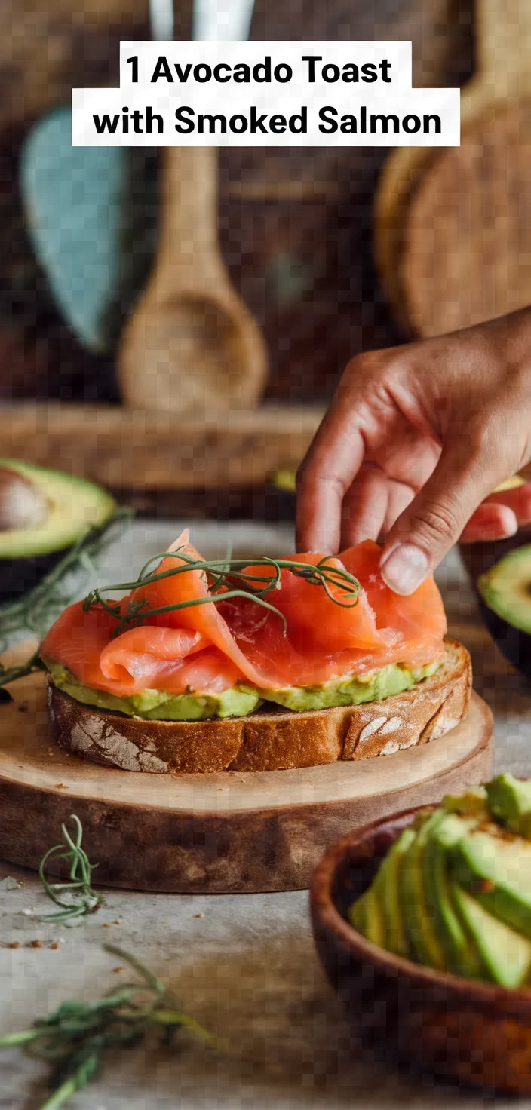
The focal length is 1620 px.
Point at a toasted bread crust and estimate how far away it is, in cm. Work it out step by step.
Position in the image: (268, 731)
Endpoints: (65, 747), (465, 710)
Size in the image = √((465 - 65)² + (747 - 710)²) = 402 px
Real size ≈ 13.4 cm
Depth = focal length × real size / size in the image = 1620 × 13.4 / 402 = 54.0 cm
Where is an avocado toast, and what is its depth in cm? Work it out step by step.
Position in the image: (255, 663)
Endpoints: (48, 669), (468, 656)
Size in the image = √((468 - 48)² + (669 - 656)²) = 420 px
Real size ≈ 14.1 cm
Depth = focal length × real size / size in the image = 1620 × 14.1 / 420 = 54.4 cm
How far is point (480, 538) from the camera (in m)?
0.702
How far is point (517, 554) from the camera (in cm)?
70.3
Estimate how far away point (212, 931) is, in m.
0.499
